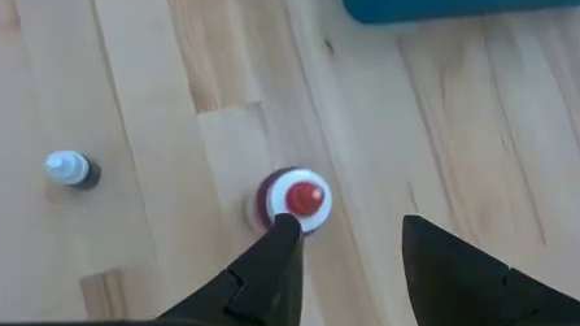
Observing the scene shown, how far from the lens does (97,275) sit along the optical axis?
0.251 metres

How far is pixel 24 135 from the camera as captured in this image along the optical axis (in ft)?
0.837

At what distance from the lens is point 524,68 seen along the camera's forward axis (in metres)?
0.334

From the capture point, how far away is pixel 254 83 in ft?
0.943

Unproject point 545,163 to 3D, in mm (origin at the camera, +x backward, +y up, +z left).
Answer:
(-324, 0, -205)

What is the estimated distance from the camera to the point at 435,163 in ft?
0.999

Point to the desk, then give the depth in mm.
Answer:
[130,117], 268 mm

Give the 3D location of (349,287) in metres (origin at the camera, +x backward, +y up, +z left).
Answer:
(-0.278, -0.083, -0.040)

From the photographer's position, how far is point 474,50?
32.7 cm

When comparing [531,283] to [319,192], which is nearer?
[531,283]

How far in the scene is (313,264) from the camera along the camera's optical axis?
27.6 centimetres

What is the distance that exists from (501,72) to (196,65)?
0.237 m

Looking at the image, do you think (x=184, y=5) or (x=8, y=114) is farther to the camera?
(x=184, y=5)

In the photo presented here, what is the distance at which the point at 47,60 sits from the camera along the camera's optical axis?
26.4 cm

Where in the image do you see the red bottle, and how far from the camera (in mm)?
[293,200], 216 mm

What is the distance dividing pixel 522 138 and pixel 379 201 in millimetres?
134

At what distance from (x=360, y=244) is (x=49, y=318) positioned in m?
0.190

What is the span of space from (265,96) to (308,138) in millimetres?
41

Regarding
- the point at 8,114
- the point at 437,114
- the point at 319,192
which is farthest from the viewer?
the point at 437,114
